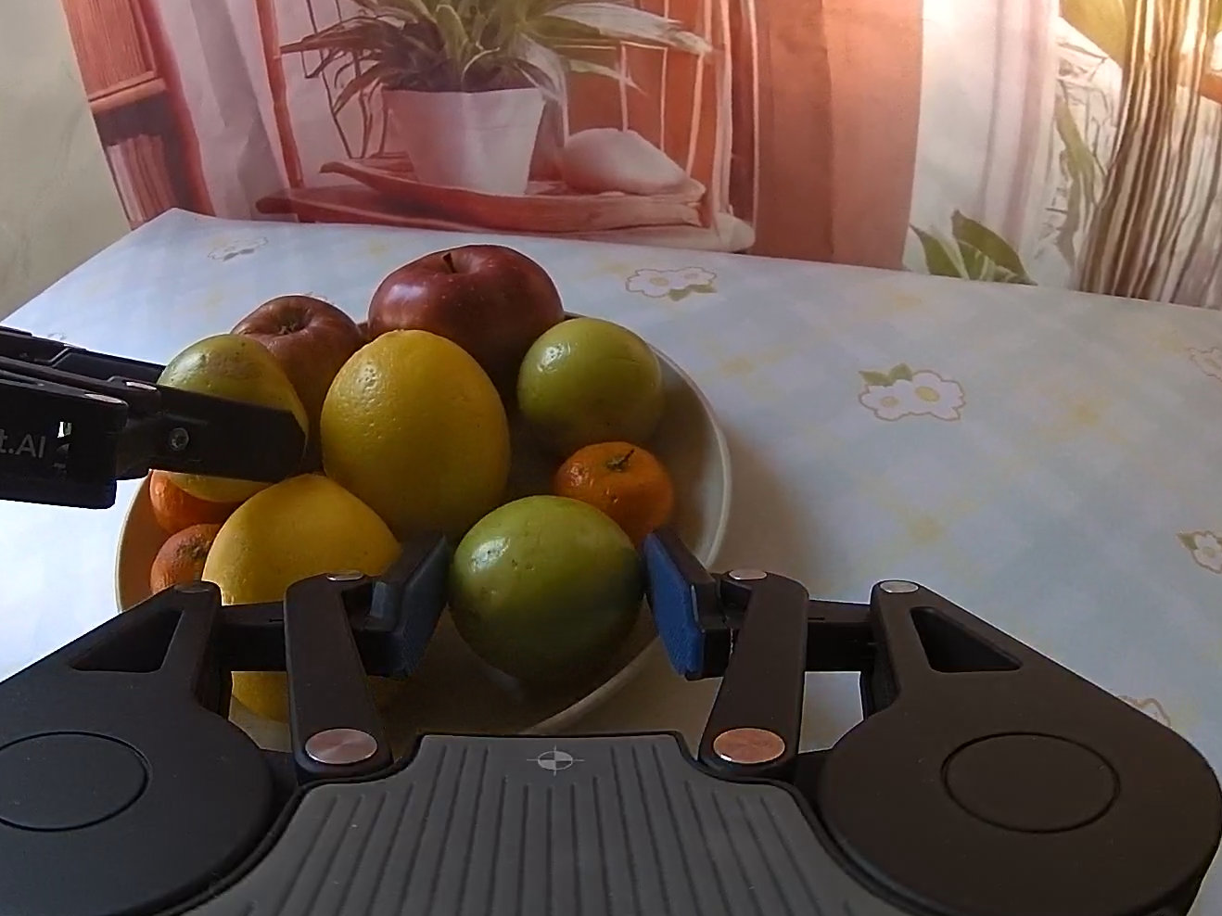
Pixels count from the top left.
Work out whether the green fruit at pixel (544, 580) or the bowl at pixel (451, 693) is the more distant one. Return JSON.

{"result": "bowl"}

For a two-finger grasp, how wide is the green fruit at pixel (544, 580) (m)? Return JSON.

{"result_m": 0.038}

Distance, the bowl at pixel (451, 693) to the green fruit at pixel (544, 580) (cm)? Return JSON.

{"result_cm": 5.7}

